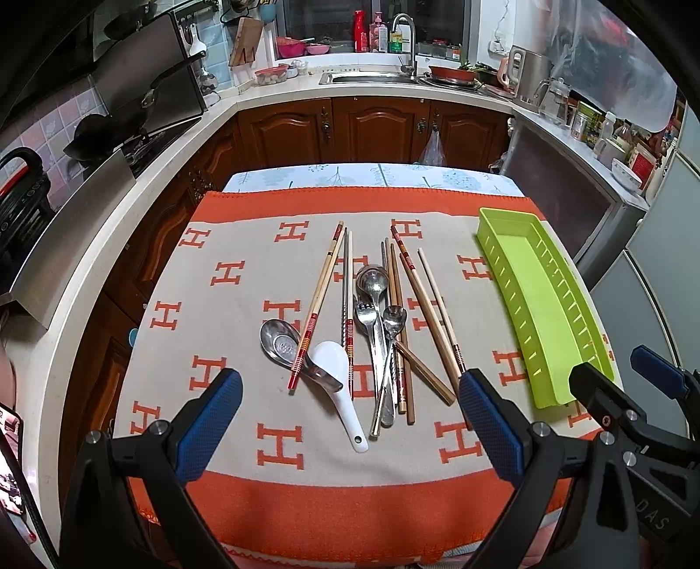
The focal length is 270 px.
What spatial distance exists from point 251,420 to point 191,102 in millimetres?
1003

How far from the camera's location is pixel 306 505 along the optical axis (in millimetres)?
191

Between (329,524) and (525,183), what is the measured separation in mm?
1145

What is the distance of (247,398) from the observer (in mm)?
255

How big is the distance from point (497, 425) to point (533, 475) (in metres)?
0.027

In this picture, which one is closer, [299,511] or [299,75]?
[299,511]

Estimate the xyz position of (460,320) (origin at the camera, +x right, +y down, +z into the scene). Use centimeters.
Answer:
(13.5, 2.9, 30.5)

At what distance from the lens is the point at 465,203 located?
1.465 ft

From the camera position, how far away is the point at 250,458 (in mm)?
217

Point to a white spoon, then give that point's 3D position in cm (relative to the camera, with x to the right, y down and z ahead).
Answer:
(348, 411), at (-0.1, 10.9, 23.9)

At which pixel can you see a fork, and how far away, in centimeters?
[365, 317], 29.4 centimeters

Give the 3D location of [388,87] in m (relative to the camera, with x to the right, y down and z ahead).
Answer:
(0.143, -0.747, 0.740)

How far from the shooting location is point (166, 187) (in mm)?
452

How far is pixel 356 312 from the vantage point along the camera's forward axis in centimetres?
29.7

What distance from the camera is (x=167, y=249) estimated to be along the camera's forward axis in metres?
0.489

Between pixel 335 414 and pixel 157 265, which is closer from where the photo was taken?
pixel 335 414

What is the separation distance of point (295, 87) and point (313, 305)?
0.958 meters

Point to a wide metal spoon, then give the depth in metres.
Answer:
[280,344], 0.290 metres

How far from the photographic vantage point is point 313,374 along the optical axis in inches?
10.02

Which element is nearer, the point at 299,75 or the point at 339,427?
the point at 339,427
